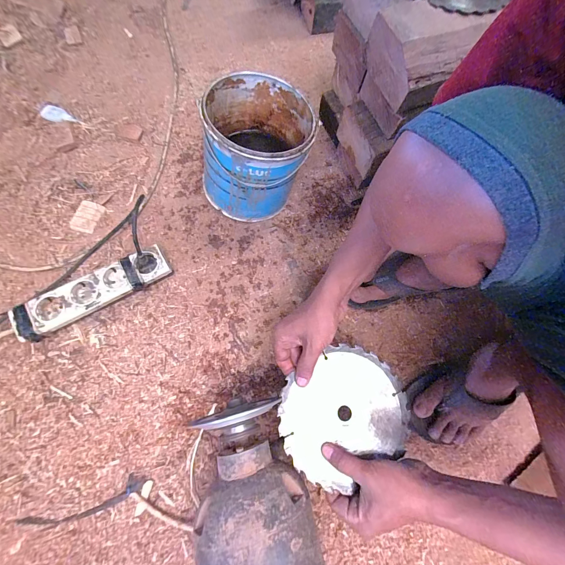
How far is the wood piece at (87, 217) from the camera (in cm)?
60.7
